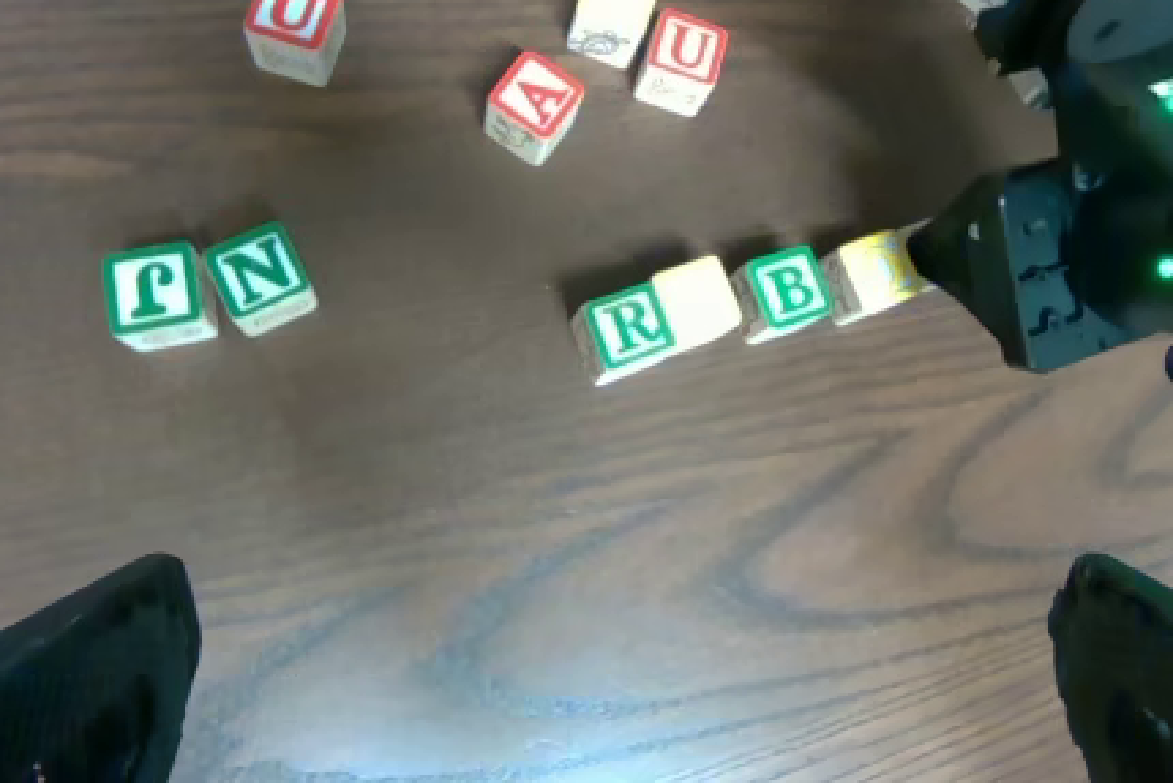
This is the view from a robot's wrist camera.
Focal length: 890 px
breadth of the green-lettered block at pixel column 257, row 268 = 1.1 inches
